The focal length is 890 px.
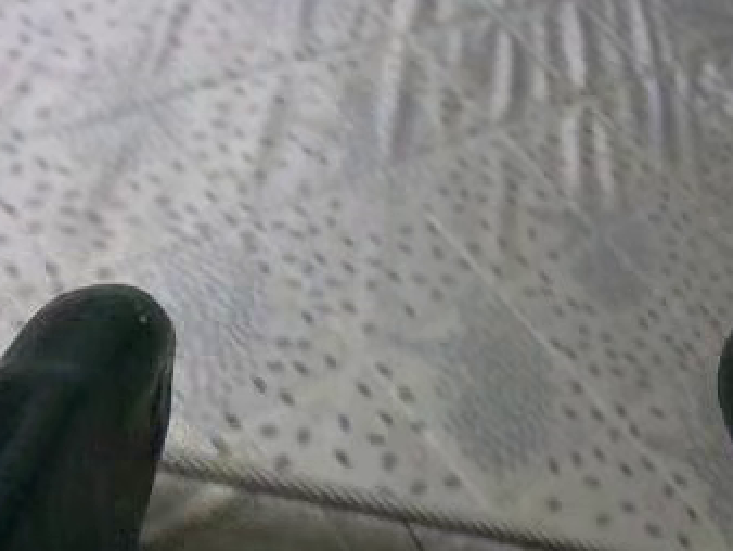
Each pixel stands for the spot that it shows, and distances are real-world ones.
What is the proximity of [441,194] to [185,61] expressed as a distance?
6.59 inches

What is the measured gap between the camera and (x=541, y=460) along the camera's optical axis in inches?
16.85

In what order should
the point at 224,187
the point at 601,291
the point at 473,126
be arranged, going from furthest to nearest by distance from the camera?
1. the point at 473,126
2. the point at 601,291
3. the point at 224,187

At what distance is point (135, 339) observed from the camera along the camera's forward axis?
0.091 m

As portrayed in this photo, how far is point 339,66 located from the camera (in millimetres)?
556

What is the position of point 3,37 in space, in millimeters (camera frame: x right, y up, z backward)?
(-195, 128, -482)

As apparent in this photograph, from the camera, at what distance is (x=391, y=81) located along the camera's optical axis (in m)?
0.564

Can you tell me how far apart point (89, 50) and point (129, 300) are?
1.437 ft

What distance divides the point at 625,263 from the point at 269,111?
0.234 metres

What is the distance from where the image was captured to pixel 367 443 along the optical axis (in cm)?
40.3

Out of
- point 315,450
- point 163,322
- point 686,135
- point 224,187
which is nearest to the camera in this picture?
point 163,322

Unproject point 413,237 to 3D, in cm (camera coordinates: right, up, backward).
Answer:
(2.7, 2.1, -48.8)

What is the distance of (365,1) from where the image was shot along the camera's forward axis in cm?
60.7

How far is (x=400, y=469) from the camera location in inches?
15.77

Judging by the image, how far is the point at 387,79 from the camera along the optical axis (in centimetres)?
56.4

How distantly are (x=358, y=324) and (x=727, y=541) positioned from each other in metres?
0.218

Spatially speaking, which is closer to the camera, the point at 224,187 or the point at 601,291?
the point at 224,187

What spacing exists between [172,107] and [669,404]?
1.049 ft

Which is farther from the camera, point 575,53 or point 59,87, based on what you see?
point 575,53

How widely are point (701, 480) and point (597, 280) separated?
12.9 centimetres

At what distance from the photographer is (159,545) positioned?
1.232 ft

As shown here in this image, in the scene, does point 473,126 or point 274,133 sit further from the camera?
point 473,126

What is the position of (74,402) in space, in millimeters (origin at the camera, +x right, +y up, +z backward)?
(-24, -11, -75)
